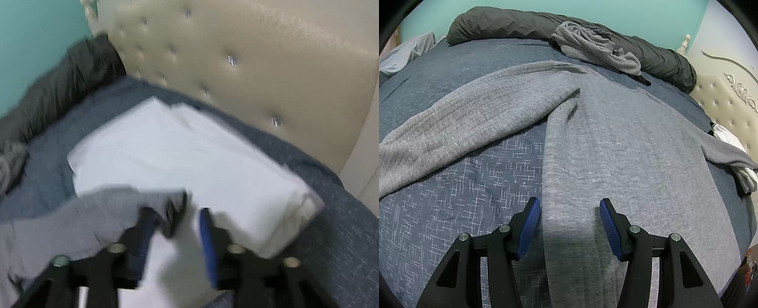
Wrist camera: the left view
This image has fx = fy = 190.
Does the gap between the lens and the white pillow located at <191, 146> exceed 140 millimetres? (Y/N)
Y

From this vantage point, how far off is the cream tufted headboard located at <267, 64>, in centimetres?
24.0

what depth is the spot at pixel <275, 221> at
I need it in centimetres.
12.1

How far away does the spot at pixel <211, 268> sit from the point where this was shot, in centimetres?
6.9

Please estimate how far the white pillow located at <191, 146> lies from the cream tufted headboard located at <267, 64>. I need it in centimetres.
17.6

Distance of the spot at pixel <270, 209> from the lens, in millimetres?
127

